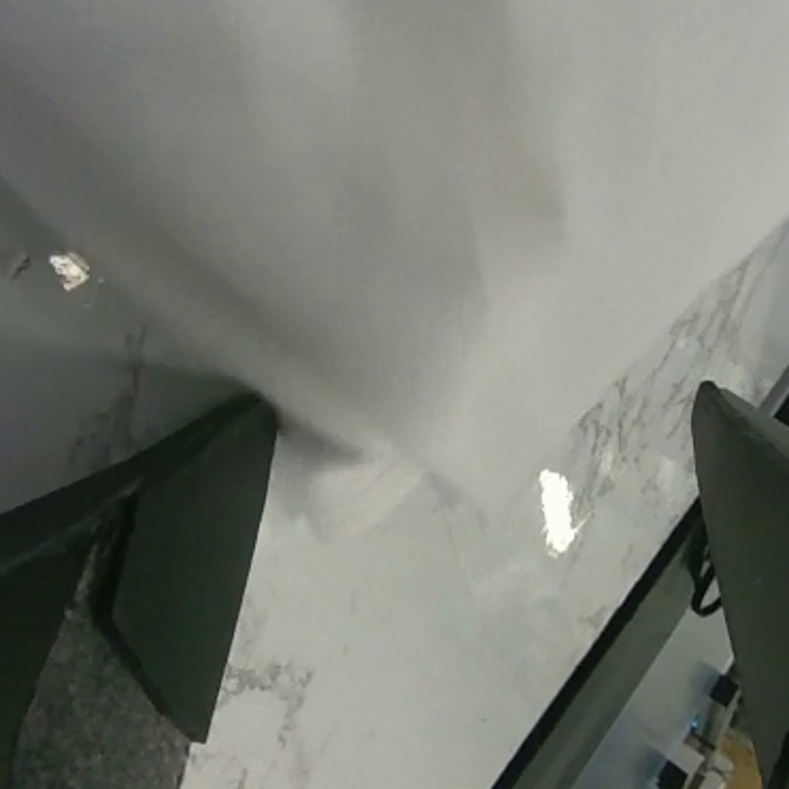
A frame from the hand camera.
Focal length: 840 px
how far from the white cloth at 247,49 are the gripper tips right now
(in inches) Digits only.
2.8
